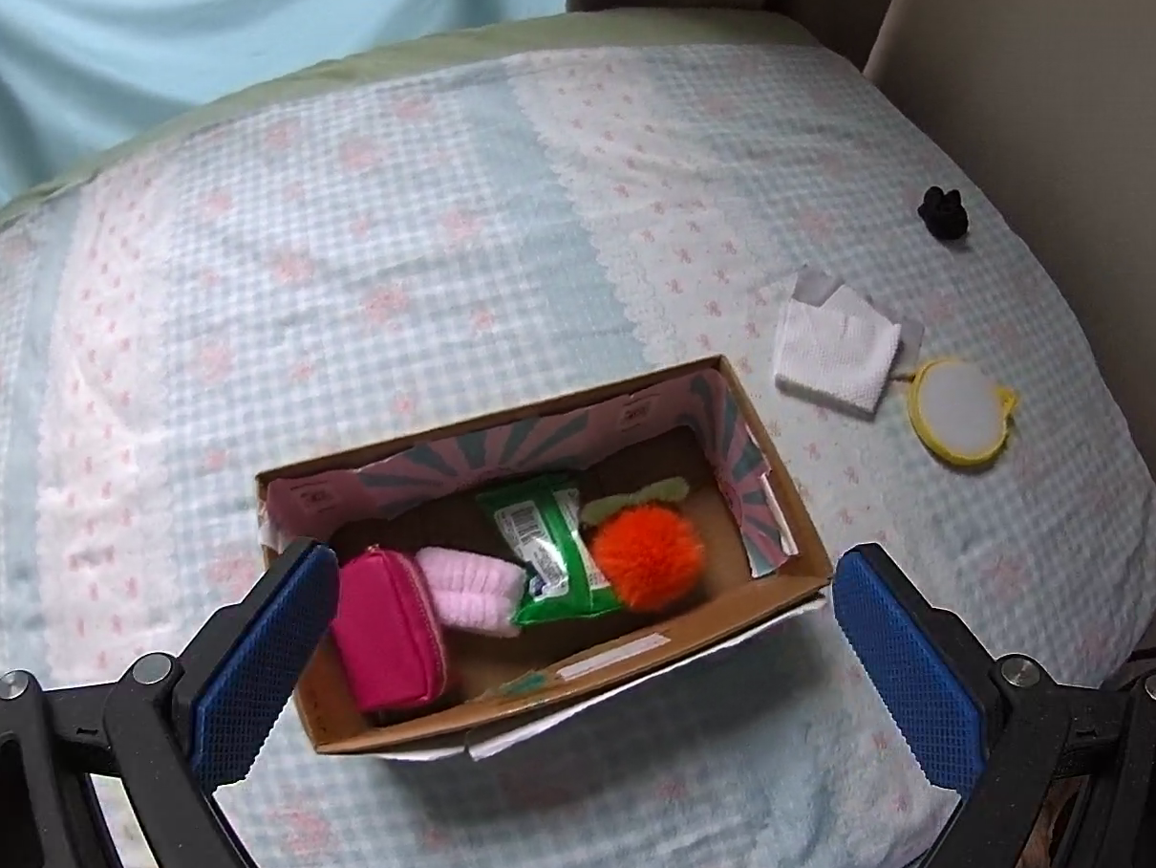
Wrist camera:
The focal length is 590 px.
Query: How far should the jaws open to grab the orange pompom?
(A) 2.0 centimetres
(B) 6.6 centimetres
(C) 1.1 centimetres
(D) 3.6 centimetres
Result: (B) 6.6 centimetres
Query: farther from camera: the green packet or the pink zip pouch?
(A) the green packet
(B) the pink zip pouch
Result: (A) the green packet
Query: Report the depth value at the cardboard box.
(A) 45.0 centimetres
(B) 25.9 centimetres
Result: (A) 45.0 centimetres
